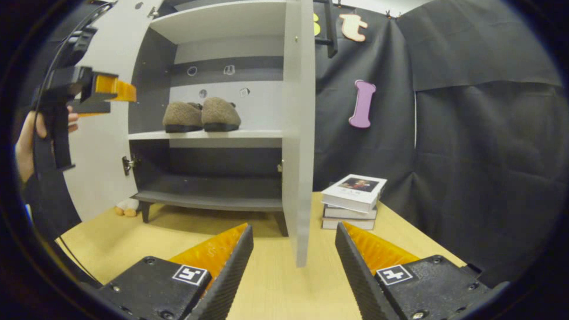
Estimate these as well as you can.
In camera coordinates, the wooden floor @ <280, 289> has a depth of 0.379 metres.
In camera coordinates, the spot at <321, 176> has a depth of 1.209 metres.
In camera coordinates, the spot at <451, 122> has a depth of 0.804 metres.
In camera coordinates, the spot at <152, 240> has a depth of 0.505 metres.
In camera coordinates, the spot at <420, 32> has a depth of 0.852 metres.
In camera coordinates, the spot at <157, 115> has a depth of 0.665 metres.
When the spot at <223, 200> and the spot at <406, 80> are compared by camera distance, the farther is the spot at <406, 80>.
